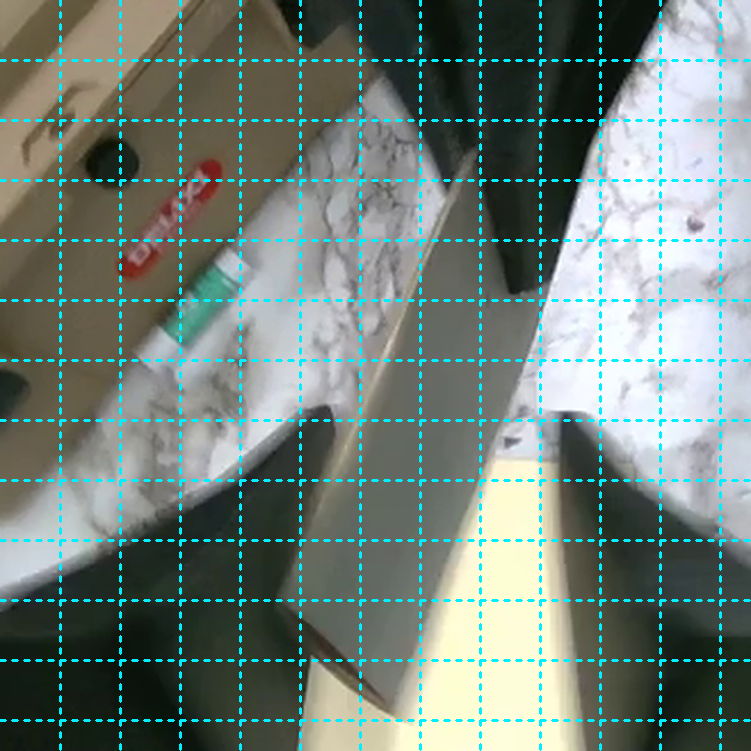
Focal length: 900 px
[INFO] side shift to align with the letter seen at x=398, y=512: left: 0.6 cm
